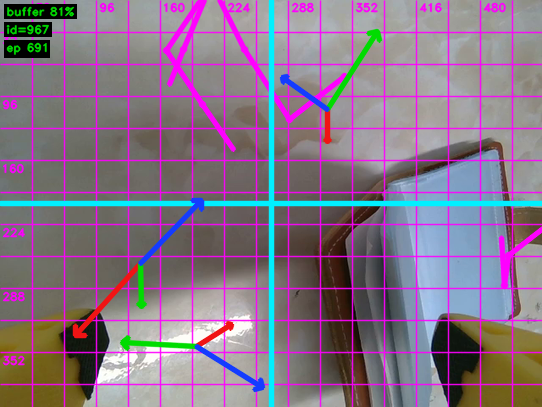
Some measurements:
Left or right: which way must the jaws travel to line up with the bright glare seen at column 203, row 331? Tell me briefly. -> From what I can see, left.
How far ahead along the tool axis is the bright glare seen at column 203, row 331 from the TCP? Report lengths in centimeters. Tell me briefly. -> Estimated 2.4 cm.
